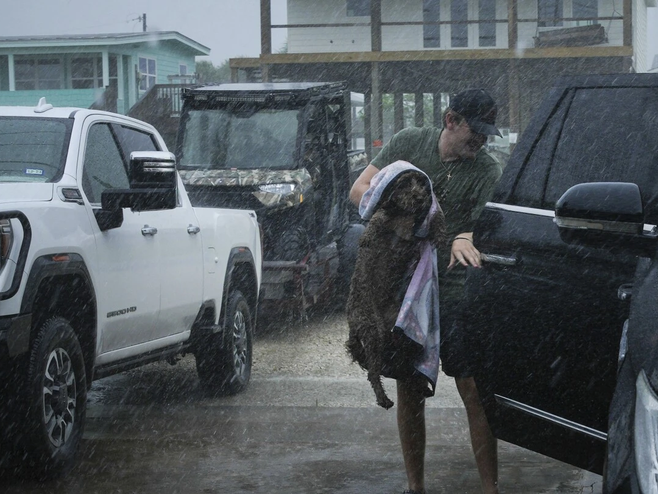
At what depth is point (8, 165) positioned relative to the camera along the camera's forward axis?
232 inches

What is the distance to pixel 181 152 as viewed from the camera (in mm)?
12338

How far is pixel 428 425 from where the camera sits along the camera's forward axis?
22.1 ft

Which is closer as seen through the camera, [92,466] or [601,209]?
[601,209]

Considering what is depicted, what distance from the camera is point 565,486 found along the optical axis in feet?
17.3

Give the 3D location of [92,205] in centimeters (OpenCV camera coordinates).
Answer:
(-136, -24, 594)

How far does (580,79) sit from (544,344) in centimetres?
127

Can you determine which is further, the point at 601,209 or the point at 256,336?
the point at 256,336

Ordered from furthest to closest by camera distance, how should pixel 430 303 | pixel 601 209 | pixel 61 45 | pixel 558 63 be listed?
1. pixel 61 45
2. pixel 558 63
3. pixel 430 303
4. pixel 601 209

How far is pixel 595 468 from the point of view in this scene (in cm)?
405

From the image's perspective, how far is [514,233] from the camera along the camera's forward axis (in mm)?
4491

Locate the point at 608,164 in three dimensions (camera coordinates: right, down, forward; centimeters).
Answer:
(114, -34, 431)

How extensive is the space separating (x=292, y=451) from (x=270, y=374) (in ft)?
8.96

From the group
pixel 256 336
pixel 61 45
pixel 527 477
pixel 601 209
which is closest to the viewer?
pixel 601 209

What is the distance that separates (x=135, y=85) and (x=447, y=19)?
11.2 m

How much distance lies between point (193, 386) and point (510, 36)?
17757 mm

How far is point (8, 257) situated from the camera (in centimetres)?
487

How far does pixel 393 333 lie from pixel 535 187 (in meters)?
0.88

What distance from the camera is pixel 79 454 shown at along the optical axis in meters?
5.95

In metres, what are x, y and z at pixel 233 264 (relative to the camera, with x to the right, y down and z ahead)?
(-0.74, 0.13, 8.07)

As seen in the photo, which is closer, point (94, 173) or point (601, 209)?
point (601, 209)

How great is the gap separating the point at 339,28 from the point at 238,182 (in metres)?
18.6

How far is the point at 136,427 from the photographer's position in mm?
6723
